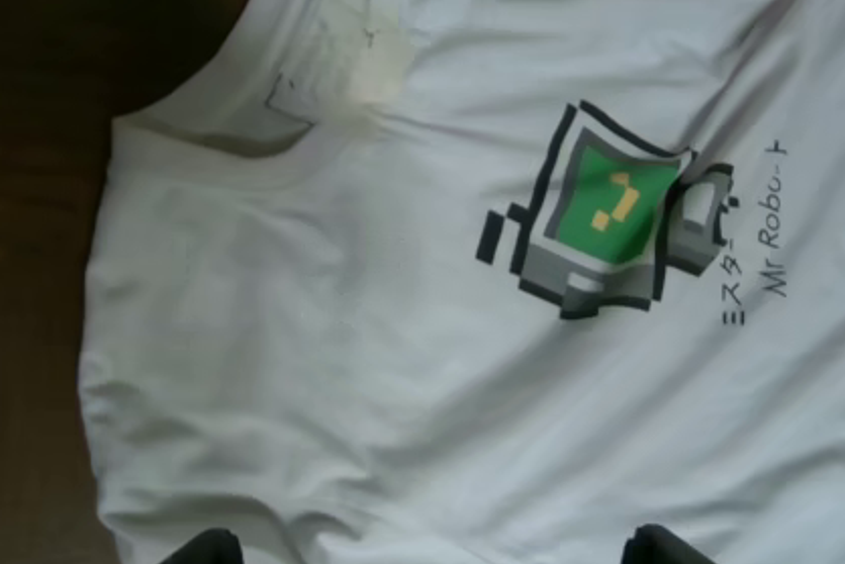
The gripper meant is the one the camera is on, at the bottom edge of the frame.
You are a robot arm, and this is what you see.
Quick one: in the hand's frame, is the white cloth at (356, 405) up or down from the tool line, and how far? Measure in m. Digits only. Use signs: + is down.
0.085
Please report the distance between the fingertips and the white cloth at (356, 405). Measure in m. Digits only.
0.196
